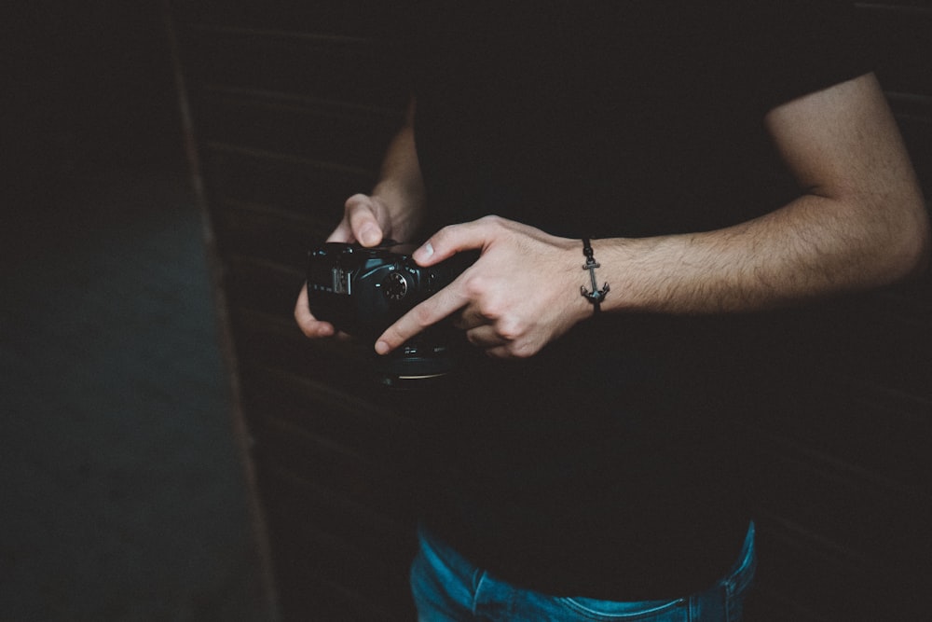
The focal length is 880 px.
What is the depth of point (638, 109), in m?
0.703
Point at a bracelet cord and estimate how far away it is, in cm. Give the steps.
Position in the image: (595, 290)
Endpoints: (586, 238), (597, 312)
Size in the image = sqrt((597 - 586)^2 + (312 - 238)^2) = 75 px
Real size ≈ 5.9 cm
Distance from the camera = focal length * real size / size in the image = 880 * 5.9 / 75 = 69.2 cm
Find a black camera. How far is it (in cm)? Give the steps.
Position in the image: (384, 301)
Endpoints: (311, 251), (457, 357)
Size in the image = sqrt((457 - 311)^2 + (357 - 251)^2) = 180 px
Real size ≈ 14.7 cm
Distance from the camera = focal length * real size / size in the image = 880 * 14.7 / 180 = 71.9 cm
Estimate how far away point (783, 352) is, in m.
0.906
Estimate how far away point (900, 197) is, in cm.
64.3
